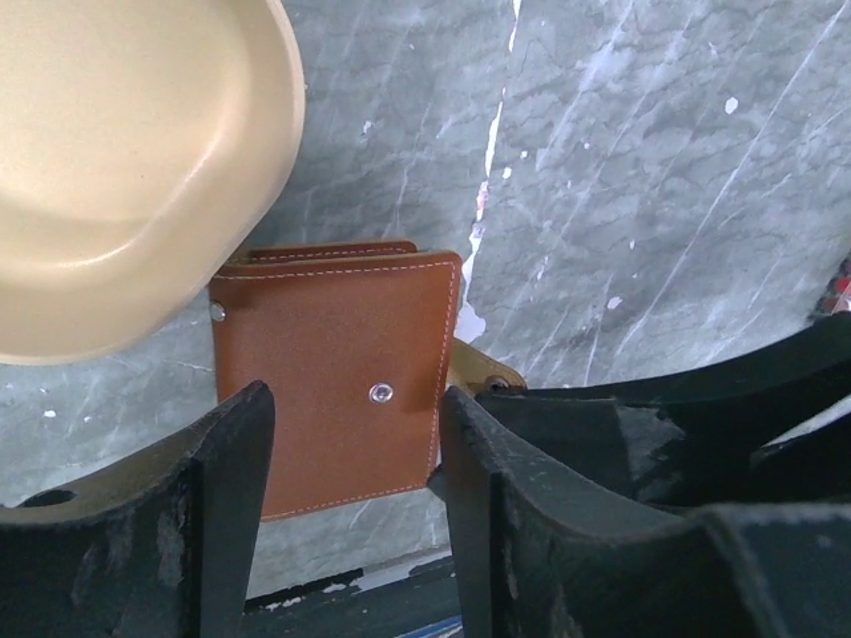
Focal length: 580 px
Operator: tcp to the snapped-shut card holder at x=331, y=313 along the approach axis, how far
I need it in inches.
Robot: Approximately 1.4 inches
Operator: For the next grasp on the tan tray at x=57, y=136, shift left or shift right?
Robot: Left
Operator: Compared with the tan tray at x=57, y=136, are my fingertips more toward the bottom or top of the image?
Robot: Bottom
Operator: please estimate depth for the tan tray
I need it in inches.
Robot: Approximately 5.8 inches
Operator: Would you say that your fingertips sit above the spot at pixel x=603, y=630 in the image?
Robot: Yes
